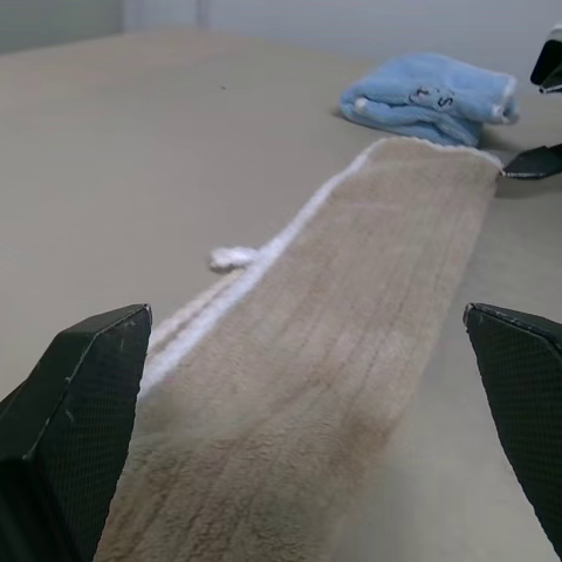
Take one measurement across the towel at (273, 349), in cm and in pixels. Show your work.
Physical span ≈ 11.3 cm
Endpoints: (179, 309), (405, 406)
Span in the image = √((405 − 179)² + (406 − 309)²) = 246 px
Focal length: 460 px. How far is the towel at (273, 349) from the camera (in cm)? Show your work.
Depth = focal length × physical span ÷ span in the image = 460 × 11.3 ÷ 246 = 21.1 cm
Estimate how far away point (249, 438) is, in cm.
16.6
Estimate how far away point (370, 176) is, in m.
0.358
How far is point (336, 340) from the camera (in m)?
0.211
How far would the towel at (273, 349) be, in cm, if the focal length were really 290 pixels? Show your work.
Depth = focal length × physical span ÷ span in the image = 290 × 11.3 ÷ 246 = 13.3 cm
